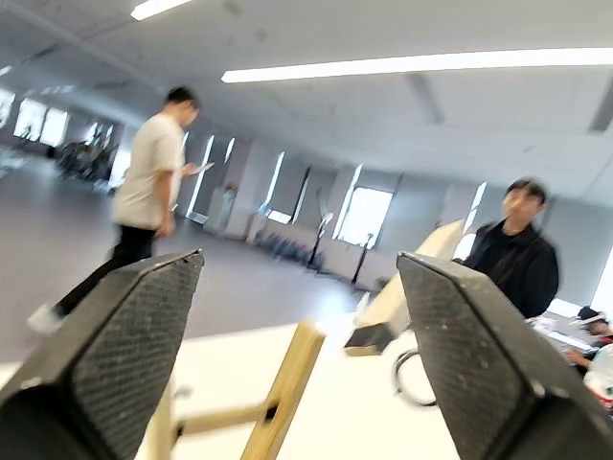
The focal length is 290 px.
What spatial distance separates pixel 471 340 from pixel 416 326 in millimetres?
26

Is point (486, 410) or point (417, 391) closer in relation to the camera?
point (486, 410)

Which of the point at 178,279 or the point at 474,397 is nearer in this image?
the point at 474,397

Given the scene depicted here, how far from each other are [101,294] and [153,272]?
0.037 feet

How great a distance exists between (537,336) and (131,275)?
0.085 m

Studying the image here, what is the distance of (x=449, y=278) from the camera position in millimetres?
68

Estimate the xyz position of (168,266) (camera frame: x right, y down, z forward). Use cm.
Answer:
(-3.6, 0.6, 7.6)

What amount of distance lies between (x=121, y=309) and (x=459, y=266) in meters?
0.079

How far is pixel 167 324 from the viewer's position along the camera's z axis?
75mm

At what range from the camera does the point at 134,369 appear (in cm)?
6.2

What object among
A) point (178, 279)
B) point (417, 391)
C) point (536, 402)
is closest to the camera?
point (536, 402)

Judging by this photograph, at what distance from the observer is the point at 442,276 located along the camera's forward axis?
7.0 centimetres

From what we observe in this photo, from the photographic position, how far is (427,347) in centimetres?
7.7

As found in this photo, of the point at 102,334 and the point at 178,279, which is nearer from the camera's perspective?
the point at 102,334

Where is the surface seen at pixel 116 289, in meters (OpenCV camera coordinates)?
(-0.041, 0.010, 0.063)

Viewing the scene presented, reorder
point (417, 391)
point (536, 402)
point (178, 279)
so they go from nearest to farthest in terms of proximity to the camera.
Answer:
point (536, 402)
point (178, 279)
point (417, 391)

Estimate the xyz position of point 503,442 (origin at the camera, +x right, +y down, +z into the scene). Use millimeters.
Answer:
(34, 34, 50)

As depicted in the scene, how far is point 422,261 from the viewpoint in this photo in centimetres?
8.1

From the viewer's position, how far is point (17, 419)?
4.1 centimetres

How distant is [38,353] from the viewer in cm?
4.9

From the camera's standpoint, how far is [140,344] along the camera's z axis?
6.4 cm
